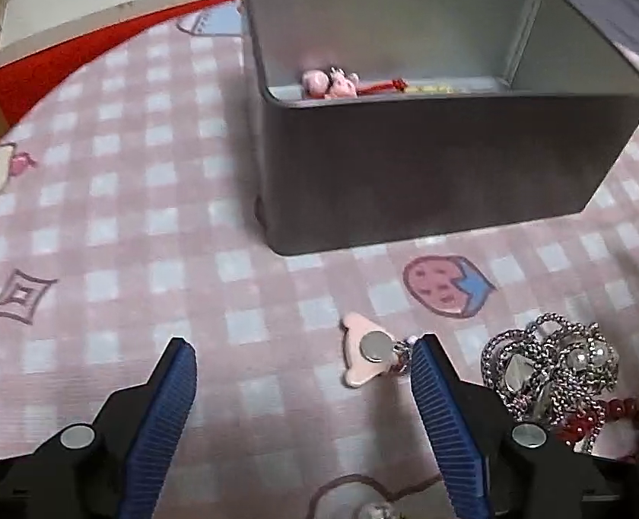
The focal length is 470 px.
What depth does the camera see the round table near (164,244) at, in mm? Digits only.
164
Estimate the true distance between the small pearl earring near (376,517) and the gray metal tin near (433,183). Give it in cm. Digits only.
10
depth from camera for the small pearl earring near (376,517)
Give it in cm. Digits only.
12
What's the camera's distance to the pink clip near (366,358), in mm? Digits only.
145
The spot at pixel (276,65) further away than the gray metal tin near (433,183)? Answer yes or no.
Yes.
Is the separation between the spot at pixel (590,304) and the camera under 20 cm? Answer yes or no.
Yes.
